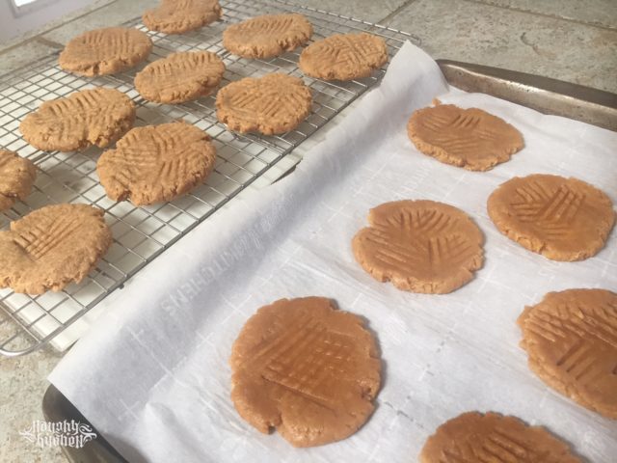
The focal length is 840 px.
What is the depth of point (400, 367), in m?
0.40
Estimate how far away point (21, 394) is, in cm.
39.5
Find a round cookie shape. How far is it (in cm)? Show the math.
Location: (305, 370)
Edges: (235, 341), (372, 403)
Apparent span = √((372 - 235)² + (403 - 341)²) = 150 px
Actual span ≈ 7.0 cm
Distance = focal length · actual span / apparent span = 840 · 7.0 / 150 = 39.2 cm
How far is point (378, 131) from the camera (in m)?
0.52
